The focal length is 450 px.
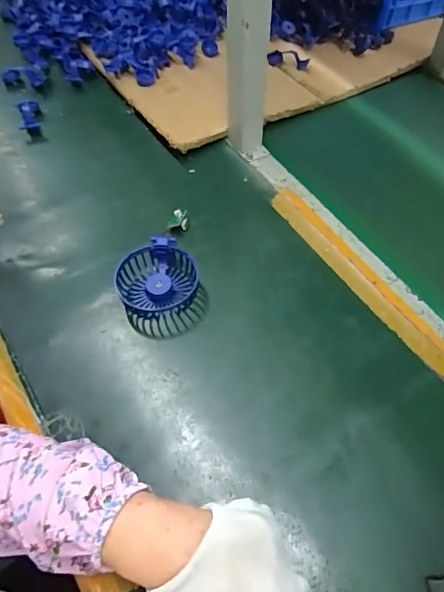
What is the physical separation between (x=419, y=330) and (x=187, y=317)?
26.1cm

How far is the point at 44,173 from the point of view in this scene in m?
0.644

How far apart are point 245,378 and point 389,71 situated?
1.992 ft

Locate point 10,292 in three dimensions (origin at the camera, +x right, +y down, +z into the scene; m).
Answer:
(-0.231, -0.004, 0.534)

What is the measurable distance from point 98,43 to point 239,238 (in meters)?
0.438

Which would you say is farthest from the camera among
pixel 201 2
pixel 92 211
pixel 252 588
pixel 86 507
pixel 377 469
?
pixel 201 2

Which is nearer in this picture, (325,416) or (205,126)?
(325,416)

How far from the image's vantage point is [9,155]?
665mm

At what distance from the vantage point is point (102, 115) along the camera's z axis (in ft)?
2.357

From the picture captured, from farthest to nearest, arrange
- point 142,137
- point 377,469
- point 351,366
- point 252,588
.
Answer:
point 142,137
point 351,366
point 377,469
point 252,588

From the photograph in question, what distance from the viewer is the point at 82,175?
64.6 centimetres

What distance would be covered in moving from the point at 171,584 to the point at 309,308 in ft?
0.989

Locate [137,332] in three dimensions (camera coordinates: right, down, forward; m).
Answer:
(-0.088, 0.040, 0.503)

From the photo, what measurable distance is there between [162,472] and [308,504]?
134 mm

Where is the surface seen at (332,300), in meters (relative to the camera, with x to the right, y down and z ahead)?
(0.130, 0.005, 0.512)

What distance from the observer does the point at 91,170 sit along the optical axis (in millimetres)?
651

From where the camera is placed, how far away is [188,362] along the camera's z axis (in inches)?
18.99

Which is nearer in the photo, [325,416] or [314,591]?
[314,591]

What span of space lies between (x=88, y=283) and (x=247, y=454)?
0.878ft

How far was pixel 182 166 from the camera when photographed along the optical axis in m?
0.645

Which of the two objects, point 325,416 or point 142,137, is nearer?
point 325,416

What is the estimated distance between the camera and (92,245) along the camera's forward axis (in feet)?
1.882

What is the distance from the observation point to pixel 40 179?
2.083 feet
